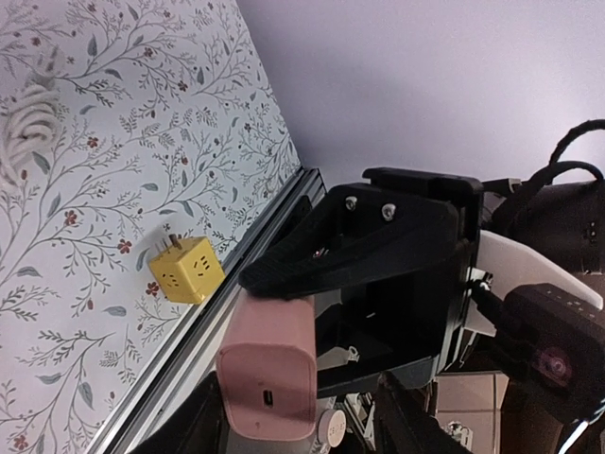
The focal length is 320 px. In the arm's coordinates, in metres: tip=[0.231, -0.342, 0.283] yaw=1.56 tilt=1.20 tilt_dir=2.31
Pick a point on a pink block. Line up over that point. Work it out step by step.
Pink block: at (266, 358)
Where the gripper would land: (31, 313)
Error right in the picture ≈ -0.020 m (measured parallel to the ground, though from here the point appears right of the landing spot)
Error up in the picture ≈ 0.013 m (measured parallel to the ground, though from here the point appears below the landing spot)
Picture right, in the arm's axes = (cos(yaw), sin(yaw)) = (cos(1.56), sin(1.56)) = (0.011, 1.000)
Picture up, in the arm's axes = (-sin(yaw), cos(yaw)) = (-1.000, 0.011)
Move = error right · picture right + error up · picture up = -0.020 · (0.011, 1.000) + 0.013 · (-1.000, 0.011) = (-0.013, -0.020) m
Goal = tip + move = (0.231, -0.342) + (-0.013, -0.020) = (0.218, -0.362) m
Distance to move = √((-0.013)² + (-0.020)²) = 0.024 m
Already lined up (within 0.02 m)? 0.024 ≥ 0.02, so no
